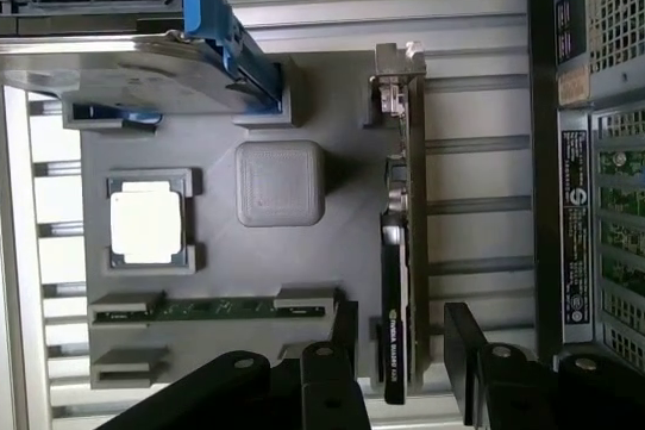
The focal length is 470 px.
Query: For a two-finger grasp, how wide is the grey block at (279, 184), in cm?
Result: That'd be about 3 centimetres.
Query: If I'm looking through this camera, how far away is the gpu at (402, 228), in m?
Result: Approximately 0.22 metres.
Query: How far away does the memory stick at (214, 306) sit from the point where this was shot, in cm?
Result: 28 centimetres from the camera.
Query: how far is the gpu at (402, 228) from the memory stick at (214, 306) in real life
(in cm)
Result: It's about 14 centimetres.
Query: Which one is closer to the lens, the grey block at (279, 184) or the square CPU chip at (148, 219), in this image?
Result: The grey block, by the look of it.
